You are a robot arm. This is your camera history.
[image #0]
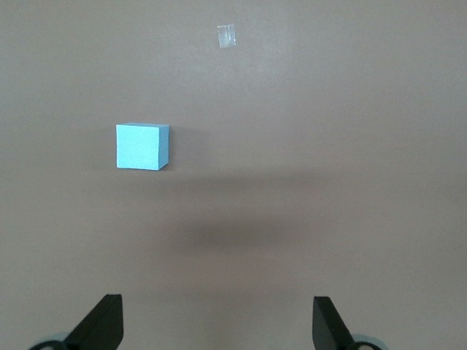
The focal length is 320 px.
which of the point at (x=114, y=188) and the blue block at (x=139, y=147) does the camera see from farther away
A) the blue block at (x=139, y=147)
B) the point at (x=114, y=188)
B) the point at (x=114, y=188)
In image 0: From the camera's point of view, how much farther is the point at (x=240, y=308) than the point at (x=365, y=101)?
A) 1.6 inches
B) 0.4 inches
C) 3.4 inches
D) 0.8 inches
C) 3.4 inches
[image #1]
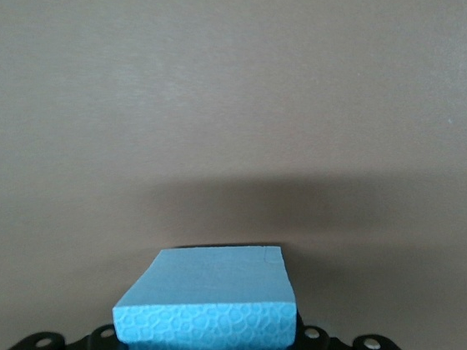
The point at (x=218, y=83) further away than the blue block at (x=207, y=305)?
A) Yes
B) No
A) Yes
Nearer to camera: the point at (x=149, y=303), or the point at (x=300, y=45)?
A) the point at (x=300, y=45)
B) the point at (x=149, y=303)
B) the point at (x=149, y=303)
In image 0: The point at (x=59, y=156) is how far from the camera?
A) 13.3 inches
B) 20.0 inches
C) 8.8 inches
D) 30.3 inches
B) 20.0 inches
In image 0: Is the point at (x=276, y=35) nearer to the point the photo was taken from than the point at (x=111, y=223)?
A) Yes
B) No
A) Yes
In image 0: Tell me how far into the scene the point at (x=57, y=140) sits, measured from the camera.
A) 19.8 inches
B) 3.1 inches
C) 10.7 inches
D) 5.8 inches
A) 19.8 inches
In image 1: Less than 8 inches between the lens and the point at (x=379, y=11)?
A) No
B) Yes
B) Yes
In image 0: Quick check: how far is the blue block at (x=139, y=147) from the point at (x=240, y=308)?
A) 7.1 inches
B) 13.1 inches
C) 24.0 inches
B) 13.1 inches
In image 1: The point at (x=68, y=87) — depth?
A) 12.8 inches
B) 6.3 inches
B) 6.3 inches
